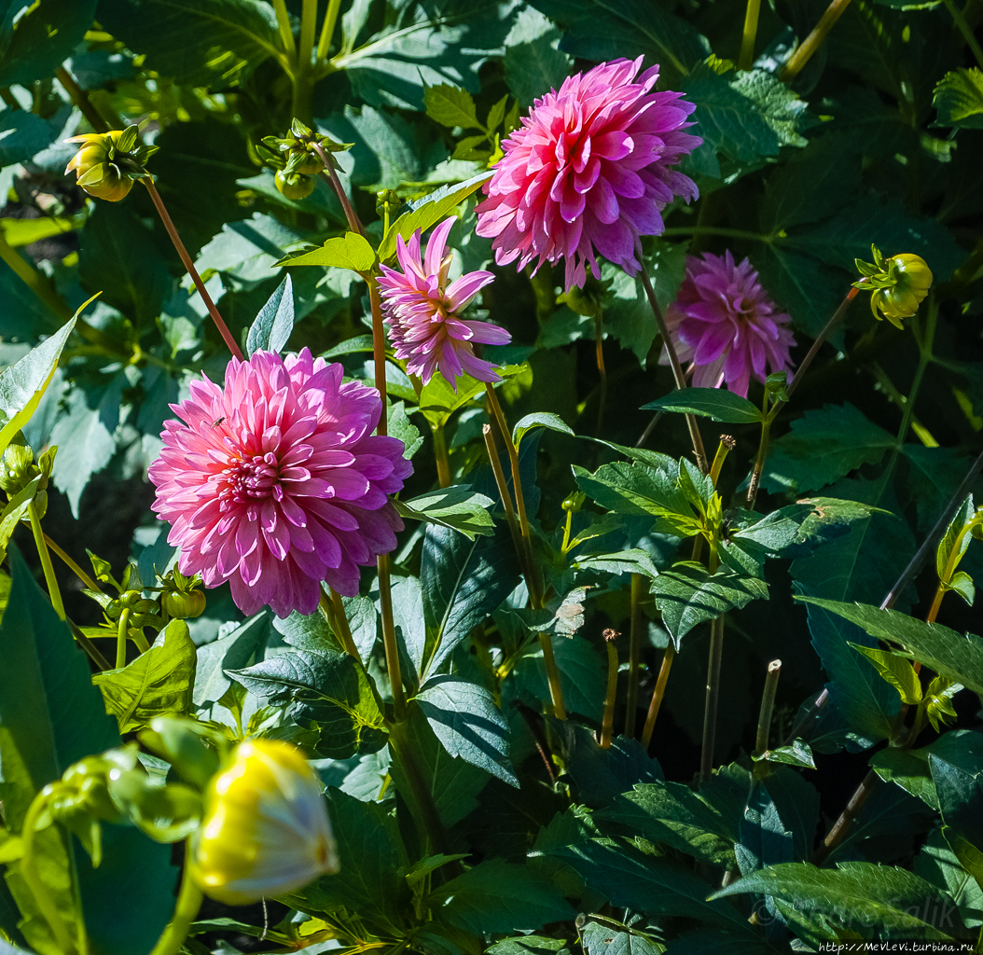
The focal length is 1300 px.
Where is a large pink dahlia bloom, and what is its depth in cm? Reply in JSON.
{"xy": [279, 482], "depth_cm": 51.9}
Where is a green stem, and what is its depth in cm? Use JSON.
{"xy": [674, 367], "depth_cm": 61.7}
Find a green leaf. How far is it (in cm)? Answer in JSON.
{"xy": [848, 897], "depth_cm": 49.7}
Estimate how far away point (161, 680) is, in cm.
52.2
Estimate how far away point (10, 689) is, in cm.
43.5
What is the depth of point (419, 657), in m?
0.60
